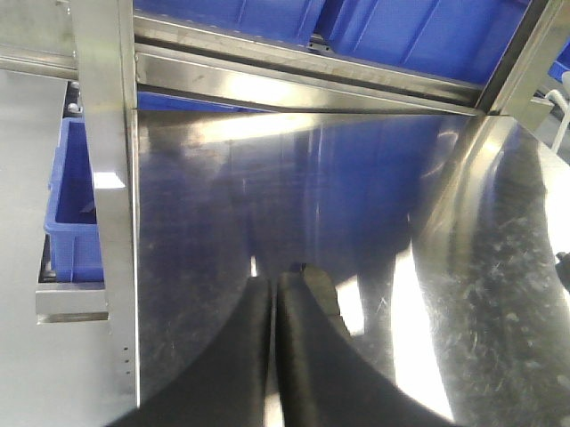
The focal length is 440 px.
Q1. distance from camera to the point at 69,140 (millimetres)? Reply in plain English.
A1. I'd estimate 989 mm.

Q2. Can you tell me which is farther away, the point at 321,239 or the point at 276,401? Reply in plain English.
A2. I think the point at 321,239.

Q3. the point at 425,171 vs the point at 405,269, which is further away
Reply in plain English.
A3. I think the point at 425,171.

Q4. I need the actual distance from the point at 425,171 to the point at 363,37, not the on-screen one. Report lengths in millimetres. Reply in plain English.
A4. Around 257 mm, point to point.

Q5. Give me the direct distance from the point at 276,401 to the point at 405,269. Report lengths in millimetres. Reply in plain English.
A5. Around 193 mm, point to point.

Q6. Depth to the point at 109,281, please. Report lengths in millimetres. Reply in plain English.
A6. Estimated at 749 mm.

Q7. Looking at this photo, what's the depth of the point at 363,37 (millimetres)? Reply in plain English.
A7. Estimated at 702 mm.

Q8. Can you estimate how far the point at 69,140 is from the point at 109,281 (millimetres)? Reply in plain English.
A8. They're about 402 mm apart.

